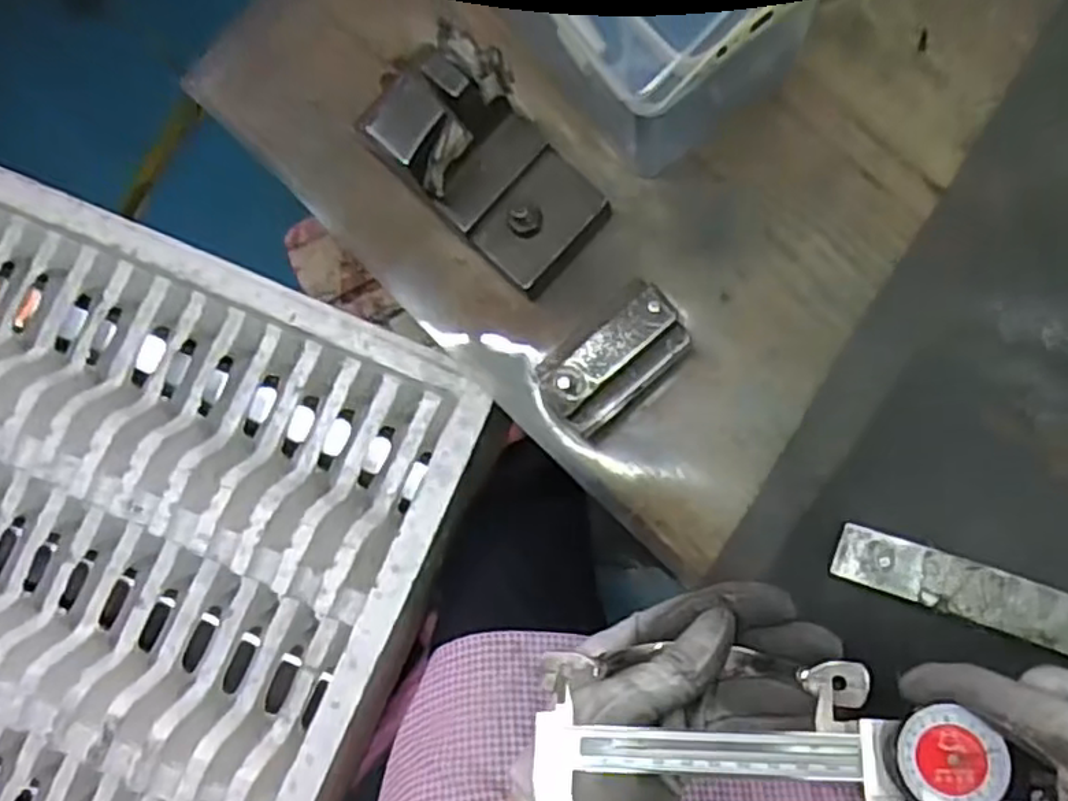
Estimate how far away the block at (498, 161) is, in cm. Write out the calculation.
Edge pixels: (394, 64), (583, 244)
True span ≈ 12.7 cm
Span in pixels = sqrt((583 - 394)^2 + (244 - 64)^2) = 261 px
Focal length ≈ 830 px
Depth = focal length * true span / span in pixels = 830 * 12.7 / 261 = 40.4 cm
